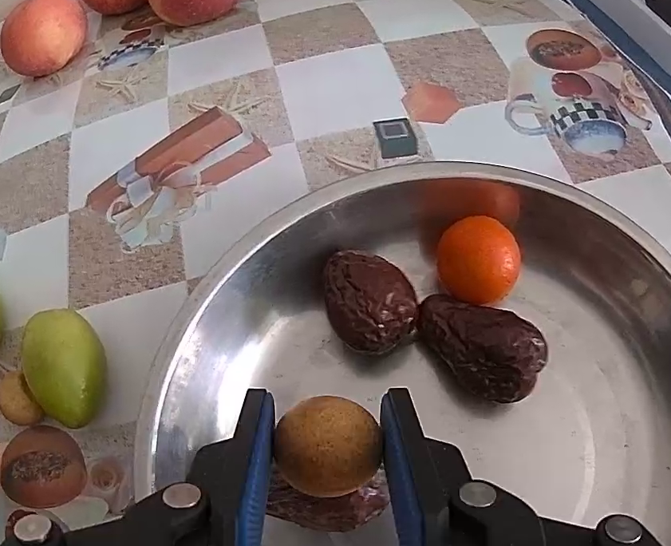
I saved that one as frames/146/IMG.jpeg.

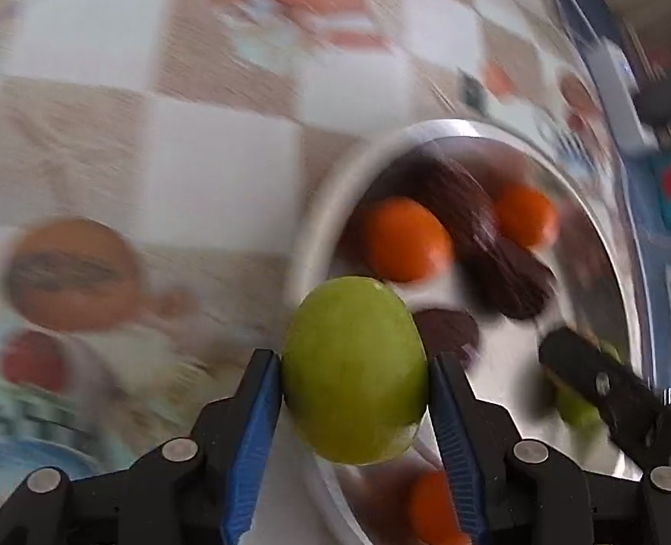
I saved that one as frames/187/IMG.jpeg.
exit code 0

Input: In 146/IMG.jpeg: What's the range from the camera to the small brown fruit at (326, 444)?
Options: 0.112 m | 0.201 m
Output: 0.112 m
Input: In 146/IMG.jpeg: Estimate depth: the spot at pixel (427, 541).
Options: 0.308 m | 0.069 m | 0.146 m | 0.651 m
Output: 0.069 m
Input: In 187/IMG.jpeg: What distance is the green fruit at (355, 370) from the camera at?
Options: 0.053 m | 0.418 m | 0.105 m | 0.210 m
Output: 0.105 m
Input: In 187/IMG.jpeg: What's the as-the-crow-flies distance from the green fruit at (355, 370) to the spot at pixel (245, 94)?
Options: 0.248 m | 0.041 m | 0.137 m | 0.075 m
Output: 0.137 m
